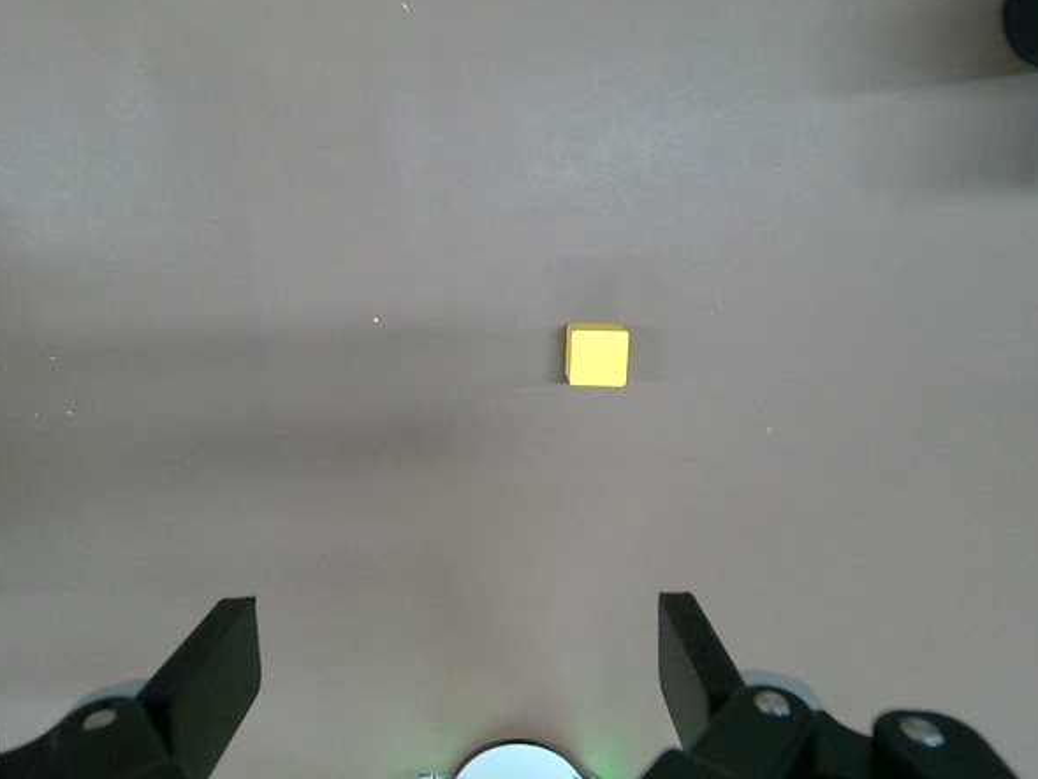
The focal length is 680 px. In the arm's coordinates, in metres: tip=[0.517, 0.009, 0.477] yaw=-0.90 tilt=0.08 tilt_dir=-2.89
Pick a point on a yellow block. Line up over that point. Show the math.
Yellow block: at (595, 347)
Going straight down, the gripper lands at: (503, 327)
Gap right in the picture ≈ 0.081 m
Gap up in the picture ≈ -0.012 m
Picture right, in the arm's axes = (cos(yaw), sin(yaw)) = (cos(-0.90), sin(-0.90)) = (0.622, -0.783)
Picture up, in the arm's axes = (-sin(yaw), cos(yaw)) = (0.783, 0.622)
Move = gap right * picture right + gap up * picture up = 0.081 * (0.622, -0.783) + (-0.012) * (0.783, 0.622) = (0.041, -0.071) m
Goal = tip + move = (0.517, 0.009) + (0.041, -0.071) = (0.558, -0.062) m
Length of the move = sqrt(0.041^2 + (-0.071)^2) = 0.082 m
Already lined up (within 0.02 m)? 0.082 >= 0.02, so no
